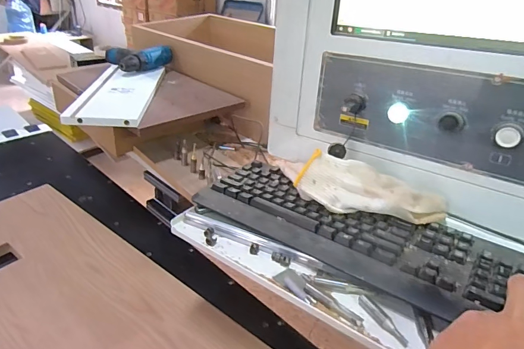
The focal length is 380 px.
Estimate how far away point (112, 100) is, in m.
0.893
